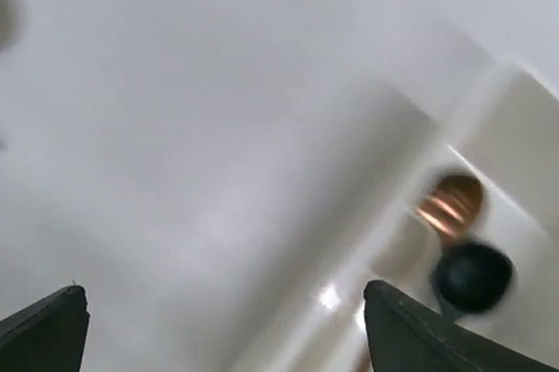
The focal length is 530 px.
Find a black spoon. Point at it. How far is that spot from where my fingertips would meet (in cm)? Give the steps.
Where the fingertips would meet: at (225, 295), depth ≈ 14.9 cm
Black spoon: at (472, 277), depth ≈ 31.9 cm
Forward = object depth − fingertip depth = 31.9 − 14.9 = 17.0 cm
Right of the fingertips ≈ 14.5 cm
Down from the fingertips ≈ 1.1 cm
Distance = √(forward² + right² + down²) = √(17.0² + 14.5² + 1.1²) = 22.4 cm
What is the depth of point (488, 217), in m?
0.35
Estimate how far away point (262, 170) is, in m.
0.33
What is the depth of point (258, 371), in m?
0.33
